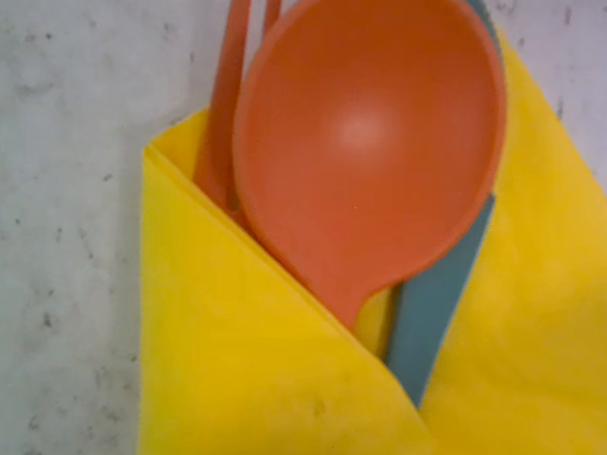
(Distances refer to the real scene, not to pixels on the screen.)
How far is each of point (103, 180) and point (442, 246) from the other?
59 millimetres

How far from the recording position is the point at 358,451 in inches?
3.50

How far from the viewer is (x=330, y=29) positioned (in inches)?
3.57

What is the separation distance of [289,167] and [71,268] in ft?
0.138

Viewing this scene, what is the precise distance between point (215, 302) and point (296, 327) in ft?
0.043

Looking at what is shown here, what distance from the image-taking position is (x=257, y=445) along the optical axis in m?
0.085

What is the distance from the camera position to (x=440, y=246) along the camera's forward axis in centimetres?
9.5

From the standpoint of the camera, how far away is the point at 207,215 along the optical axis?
9.0 centimetres

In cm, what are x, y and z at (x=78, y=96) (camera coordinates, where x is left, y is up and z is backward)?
(4.1, 2.2, -10.2)

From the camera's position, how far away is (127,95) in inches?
4.05

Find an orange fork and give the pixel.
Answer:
(237, 55)

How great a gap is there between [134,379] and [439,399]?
0.052 m

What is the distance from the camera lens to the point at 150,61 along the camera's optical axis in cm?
10.4

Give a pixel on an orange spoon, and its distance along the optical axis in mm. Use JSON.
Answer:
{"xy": [370, 135], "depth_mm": 94}

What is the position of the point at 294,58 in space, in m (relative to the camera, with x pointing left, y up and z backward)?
(0.002, 0.024, -0.090)

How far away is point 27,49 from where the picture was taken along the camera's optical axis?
0.102 meters
